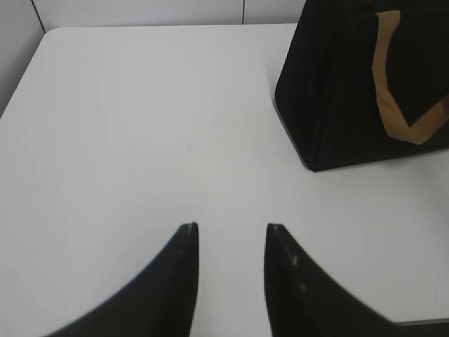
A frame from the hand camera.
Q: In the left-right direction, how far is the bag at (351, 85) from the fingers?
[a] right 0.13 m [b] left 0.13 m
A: [a]
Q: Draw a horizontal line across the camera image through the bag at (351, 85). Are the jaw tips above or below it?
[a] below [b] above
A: [a]
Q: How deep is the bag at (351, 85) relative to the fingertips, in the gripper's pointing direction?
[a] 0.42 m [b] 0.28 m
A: [b]
